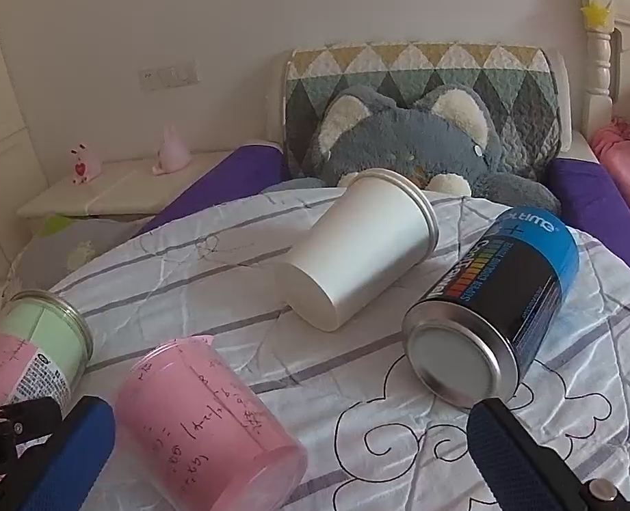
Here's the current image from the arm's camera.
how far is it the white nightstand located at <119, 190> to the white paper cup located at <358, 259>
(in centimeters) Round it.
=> Approximately 124 cm
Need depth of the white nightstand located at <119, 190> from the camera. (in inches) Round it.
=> Approximately 50 in
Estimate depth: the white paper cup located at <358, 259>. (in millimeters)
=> Approximately 239 mm
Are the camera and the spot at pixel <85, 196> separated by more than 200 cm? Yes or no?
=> No
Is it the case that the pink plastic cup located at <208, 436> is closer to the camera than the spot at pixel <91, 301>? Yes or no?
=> Yes
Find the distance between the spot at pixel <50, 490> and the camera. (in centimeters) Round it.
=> Approximately 6 cm
